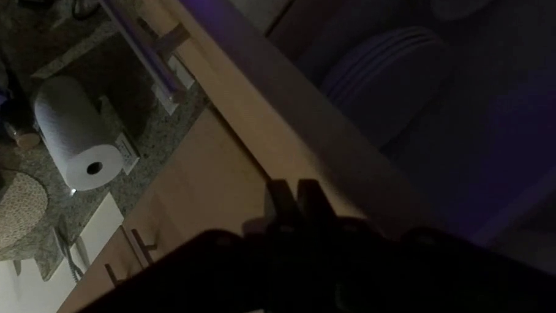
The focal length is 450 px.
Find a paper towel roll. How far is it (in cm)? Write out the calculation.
Position in the image: (79, 143)
Edges: (45, 82), (102, 185)
Span in the image = √((102 - 45)² + (185 - 82)²) = 118 px
Physical span ≈ 30.4 cm
Depth = focal length × physical span / span in the image = 450 × 30.4 / 118 = 115.9 cm
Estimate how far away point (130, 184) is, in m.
1.208
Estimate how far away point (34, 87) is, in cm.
115.6
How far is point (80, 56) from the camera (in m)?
1.160
